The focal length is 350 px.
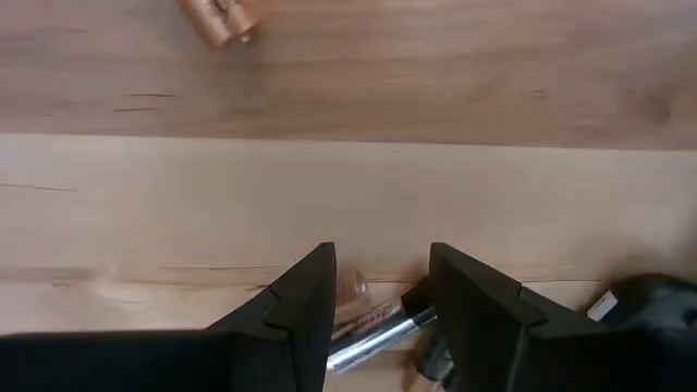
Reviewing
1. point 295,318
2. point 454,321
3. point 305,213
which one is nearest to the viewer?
point 295,318

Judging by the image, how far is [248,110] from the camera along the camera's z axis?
0.305ft

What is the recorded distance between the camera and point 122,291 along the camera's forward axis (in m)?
0.118

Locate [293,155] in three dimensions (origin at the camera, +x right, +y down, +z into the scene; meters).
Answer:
(-0.017, -0.012, 0.100)

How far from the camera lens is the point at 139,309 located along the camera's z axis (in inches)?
4.83

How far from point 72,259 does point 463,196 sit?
125 mm

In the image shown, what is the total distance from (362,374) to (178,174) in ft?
0.353

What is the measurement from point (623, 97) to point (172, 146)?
12.9 cm

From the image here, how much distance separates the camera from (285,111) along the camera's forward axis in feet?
0.308

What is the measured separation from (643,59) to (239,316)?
12.1 cm

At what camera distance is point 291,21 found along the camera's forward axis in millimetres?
84

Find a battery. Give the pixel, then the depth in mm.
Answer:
(376,333), 123 mm

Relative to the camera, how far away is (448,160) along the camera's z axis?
4.18 inches

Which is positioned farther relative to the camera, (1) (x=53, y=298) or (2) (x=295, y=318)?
(1) (x=53, y=298)

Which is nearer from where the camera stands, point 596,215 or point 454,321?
point 454,321

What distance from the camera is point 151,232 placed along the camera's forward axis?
4.25 inches

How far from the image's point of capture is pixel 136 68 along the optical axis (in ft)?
0.279

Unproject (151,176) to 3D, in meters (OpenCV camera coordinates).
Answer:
(-0.057, -0.005, 0.099)
